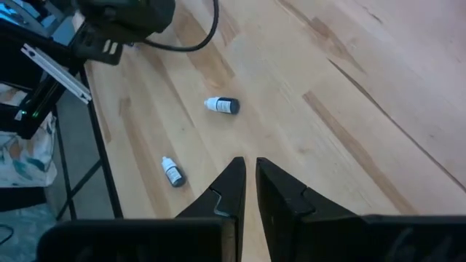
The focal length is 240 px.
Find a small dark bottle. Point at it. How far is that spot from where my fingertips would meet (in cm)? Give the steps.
Where the fingertips would meet: pixel (254, 170), depth ≈ 10.9 cm
Small dark bottle: pixel (223, 105), depth ≈ 28.4 cm
Forward = object depth − fingertip depth = 28.4 − 10.9 = 17.5 cm
Right of the fingertips ≈ -2.0 cm
Down from the fingertips ≈ -4.8 cm
Total distance = √(forward² + right² + down²) = √(17.5² + (-2.0)² + (-4.8)²) = 18.3 cm
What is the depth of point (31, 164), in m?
2.403
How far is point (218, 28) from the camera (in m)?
0.334
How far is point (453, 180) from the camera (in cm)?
17.6
